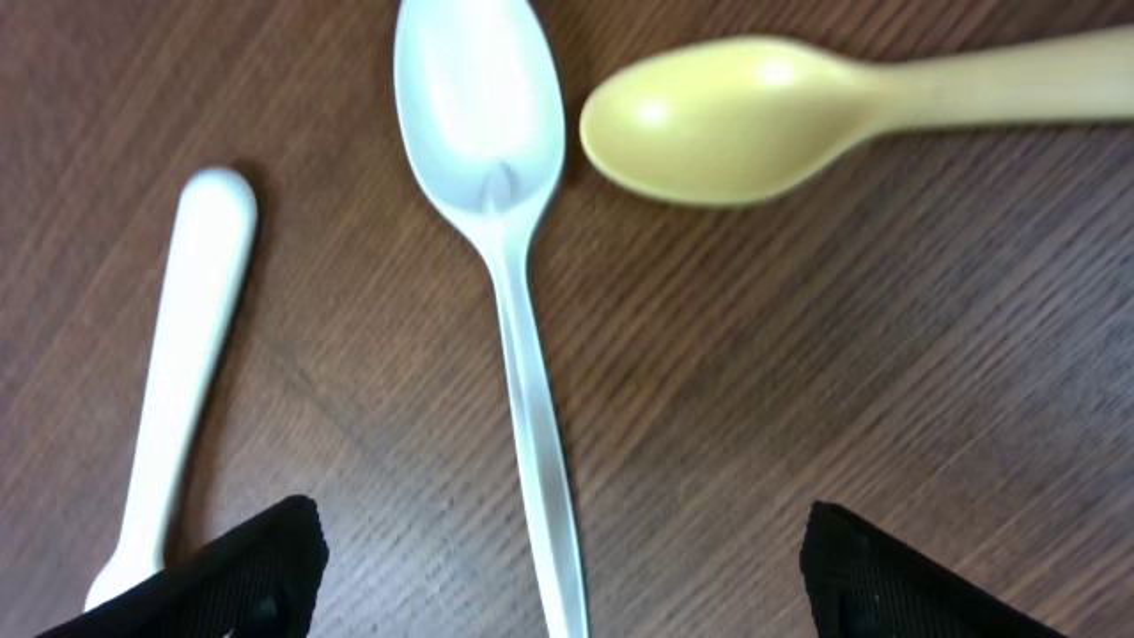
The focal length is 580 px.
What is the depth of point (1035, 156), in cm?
11.3
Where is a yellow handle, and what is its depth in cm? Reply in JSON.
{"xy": [1053, 80], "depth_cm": 10.9}
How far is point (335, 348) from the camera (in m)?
0.15
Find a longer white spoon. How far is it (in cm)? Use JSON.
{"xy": [215, 227], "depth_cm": 14.9}
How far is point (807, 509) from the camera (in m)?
0.12
